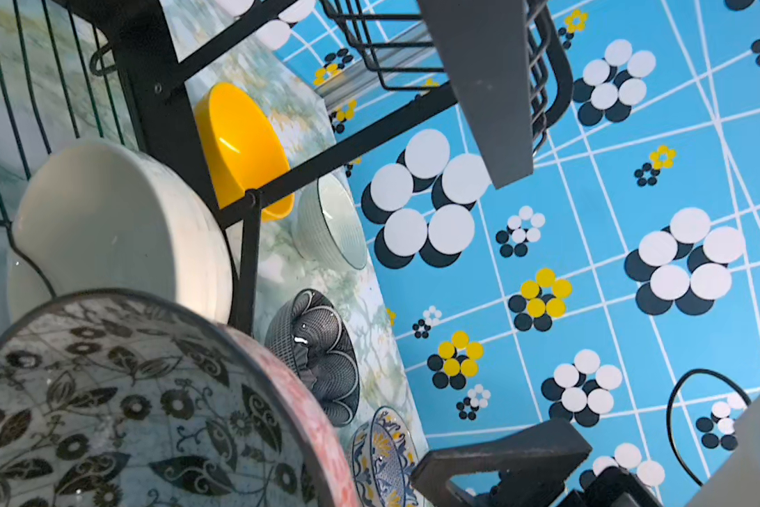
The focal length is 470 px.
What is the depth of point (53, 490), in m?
0.142
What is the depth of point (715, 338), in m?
0.636
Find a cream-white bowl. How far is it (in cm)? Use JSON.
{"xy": [157, 226], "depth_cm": 18.6}
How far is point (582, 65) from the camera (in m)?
0.695
